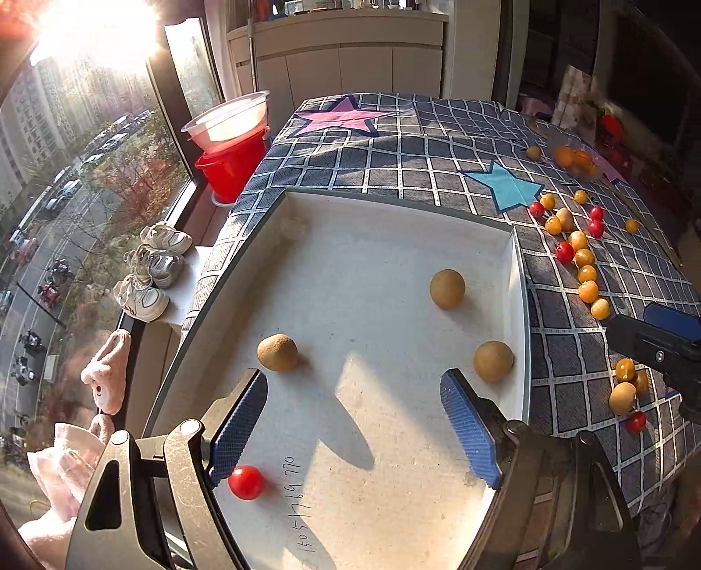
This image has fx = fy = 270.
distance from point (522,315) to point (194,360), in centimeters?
My estimate is 21.8 cm.

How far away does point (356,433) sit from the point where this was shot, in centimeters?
Estimated at 14.5 cm.

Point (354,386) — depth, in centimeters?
I'd estimate 16.2 cm.

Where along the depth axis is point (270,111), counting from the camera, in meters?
That's 1.260 m.

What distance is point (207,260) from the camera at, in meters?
Estimated at 0.240 m.

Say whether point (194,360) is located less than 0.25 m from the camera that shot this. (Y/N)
Y

